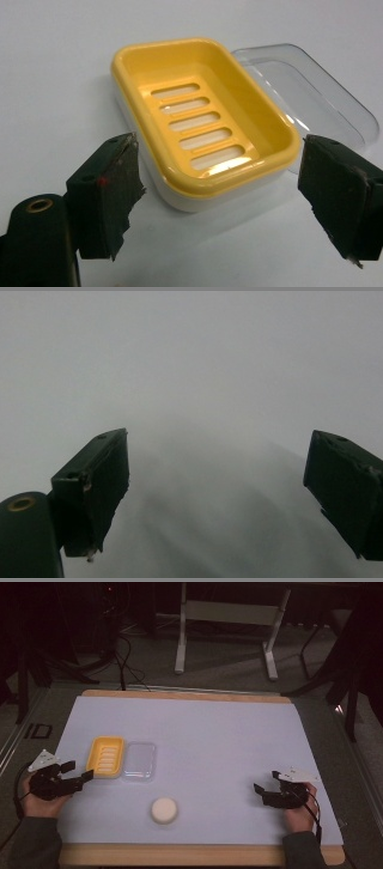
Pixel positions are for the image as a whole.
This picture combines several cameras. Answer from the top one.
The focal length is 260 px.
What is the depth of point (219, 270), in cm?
14.3
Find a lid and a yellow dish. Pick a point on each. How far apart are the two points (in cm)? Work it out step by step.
Lid: at (306, 90), depth ≈ 26.1 cm
Yellow dish: at (203, 120), depth ≈ 19.8 cm
Offset across the image ≈ 11.2 cm
Depth offset = 26.1 - 19.8 = 6.3 cm
Straight-line distance = √(offset across the image² + depth offset²) = √(11.2² + 6.3²) = 12.9 cm
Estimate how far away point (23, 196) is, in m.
0.149
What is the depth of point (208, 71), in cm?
22.0
